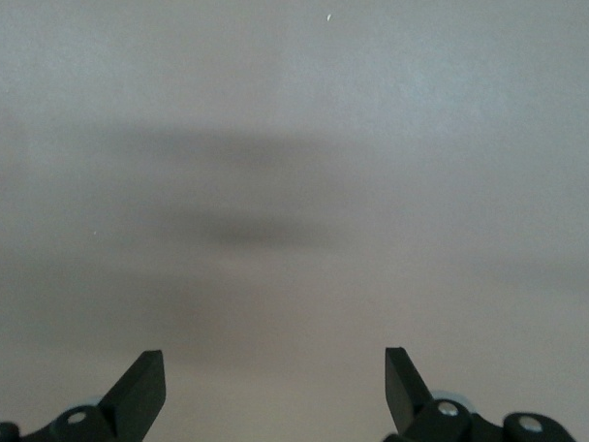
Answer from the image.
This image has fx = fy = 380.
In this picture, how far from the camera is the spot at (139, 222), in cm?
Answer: 43.8 centimetres
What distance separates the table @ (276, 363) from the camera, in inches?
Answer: 18.4 inches
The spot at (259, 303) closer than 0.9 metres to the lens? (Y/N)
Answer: Y
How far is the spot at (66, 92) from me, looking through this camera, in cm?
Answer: 40.7 centimetres
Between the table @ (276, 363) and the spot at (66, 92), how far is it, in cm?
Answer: 39.5 centimetres
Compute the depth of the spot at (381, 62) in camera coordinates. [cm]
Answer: 36.4 centimetres
